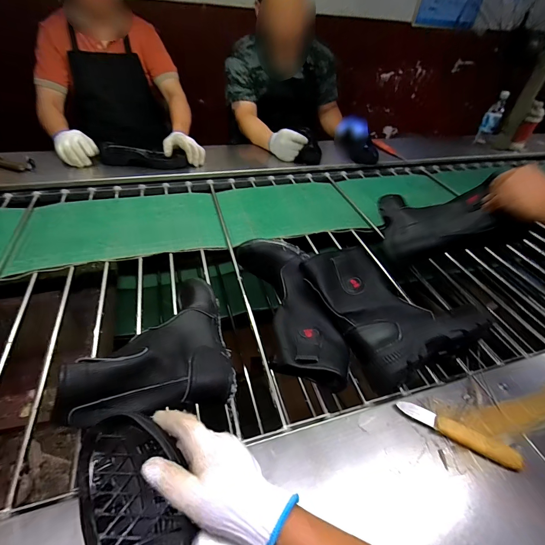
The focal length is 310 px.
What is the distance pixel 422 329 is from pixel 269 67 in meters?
1.081

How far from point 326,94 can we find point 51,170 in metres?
1.122

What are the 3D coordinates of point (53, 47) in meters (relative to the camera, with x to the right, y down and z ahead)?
(-0.748, -0.770, 1.059)

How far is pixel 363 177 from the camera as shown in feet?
3.720

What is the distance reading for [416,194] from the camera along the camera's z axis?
1052 mm

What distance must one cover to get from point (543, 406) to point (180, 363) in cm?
55.6

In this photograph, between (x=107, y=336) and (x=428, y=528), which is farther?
(x=107, y=336)

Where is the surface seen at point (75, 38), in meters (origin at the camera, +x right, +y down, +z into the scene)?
(-0.677, -0.806, 1.066)

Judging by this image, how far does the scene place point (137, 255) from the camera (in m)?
0.721

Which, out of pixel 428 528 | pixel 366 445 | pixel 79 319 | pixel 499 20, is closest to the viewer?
pixel 428 528

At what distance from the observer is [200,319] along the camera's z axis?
0.533 metres

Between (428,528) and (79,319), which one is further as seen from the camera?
(79,319)

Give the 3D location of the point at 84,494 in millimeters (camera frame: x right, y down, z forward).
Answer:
(-204, 240, 336)

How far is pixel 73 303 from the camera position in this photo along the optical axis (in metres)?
0.833

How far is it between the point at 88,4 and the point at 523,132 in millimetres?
1695

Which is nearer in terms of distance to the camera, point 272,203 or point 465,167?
point 272,203

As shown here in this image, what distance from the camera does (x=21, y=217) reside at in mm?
806

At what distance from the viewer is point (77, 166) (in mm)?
931

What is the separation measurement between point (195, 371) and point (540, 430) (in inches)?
19.92

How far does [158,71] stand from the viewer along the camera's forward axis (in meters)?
1.216

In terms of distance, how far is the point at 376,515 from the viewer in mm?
365

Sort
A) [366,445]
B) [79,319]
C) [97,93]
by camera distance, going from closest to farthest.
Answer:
1. [366,445]
2. [79,319]
3. [97,93]

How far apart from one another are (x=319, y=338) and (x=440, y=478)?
9.72 inches
